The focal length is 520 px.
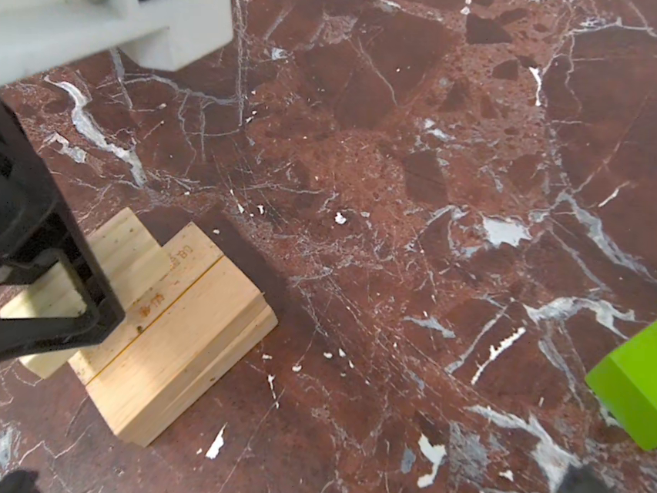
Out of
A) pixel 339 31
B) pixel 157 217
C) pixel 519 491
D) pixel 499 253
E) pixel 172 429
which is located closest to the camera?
pixel 519 491

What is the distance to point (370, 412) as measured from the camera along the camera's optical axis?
22.4 cm

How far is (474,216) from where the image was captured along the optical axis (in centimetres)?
26.0

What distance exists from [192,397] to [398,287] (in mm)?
102

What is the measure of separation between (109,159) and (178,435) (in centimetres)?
15.9

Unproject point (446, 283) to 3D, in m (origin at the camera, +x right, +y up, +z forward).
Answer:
(0.053, -0.015, 0.246)

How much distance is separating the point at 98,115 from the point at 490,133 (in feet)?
0.78

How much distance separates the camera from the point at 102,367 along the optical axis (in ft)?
0.69

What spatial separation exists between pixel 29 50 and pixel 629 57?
0.999ft

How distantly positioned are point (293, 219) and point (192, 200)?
0.192 ft

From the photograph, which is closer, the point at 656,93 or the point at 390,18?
the point at 656,93

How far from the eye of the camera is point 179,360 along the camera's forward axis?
210 millimetres

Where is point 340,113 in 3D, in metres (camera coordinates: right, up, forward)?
(0.006, 0.073, 0.298)

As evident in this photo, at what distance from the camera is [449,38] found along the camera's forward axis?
0.32 meters

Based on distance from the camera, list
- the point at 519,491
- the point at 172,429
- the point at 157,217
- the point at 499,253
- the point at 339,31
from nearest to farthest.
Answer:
the point at 519,491
the point at 172,429
the point at 499,253
the point at 157,217
the point at 339,31

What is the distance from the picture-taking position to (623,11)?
0.31 meters

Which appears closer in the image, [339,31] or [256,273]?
[256,273]

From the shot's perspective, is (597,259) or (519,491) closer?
(519,491)

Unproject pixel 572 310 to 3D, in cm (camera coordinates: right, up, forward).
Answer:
(10.4, -2.5, 23.5)

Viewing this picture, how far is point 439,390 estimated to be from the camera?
8.89 inches

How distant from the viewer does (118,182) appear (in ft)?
0.96

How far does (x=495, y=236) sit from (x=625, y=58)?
134 millimetres

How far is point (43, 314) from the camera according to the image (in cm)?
18.9
